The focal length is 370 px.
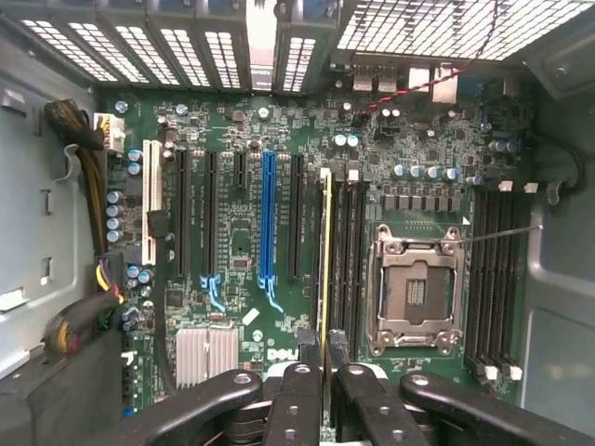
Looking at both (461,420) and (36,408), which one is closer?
(461,420)

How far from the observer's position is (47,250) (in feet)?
0.672

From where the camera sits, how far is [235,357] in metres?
0.271

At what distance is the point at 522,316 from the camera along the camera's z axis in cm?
29.3

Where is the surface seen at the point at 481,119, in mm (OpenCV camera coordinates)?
(143, -84, 280)

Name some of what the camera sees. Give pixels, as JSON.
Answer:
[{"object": "thin green circuit-board ram stick", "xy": [326, 269]}]

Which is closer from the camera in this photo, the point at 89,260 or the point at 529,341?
the point at 89,260

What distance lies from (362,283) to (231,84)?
6.73 inches

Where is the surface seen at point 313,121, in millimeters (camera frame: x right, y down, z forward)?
(13, -78, 270)

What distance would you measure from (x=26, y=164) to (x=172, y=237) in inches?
3.98

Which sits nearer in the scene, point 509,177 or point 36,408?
point 36,408

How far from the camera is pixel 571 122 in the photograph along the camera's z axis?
25.3 cm

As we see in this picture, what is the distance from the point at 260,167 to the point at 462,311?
194 millimetres

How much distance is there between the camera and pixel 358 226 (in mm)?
275

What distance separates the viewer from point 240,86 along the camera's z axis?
248 millimetres

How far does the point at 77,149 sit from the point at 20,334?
108mm

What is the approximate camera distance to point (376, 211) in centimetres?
27.8

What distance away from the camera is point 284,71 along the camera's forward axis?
0.218 meters
